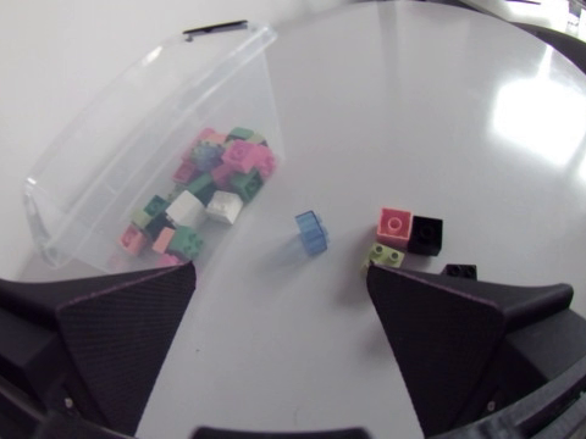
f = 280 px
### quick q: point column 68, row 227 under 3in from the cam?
No.

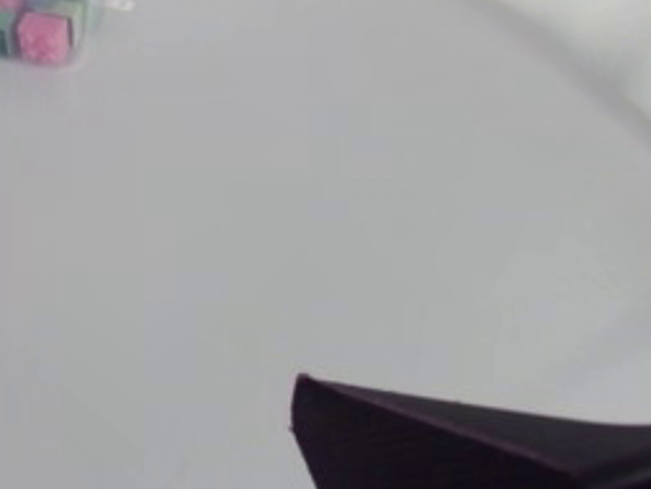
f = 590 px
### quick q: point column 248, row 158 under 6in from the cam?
No.

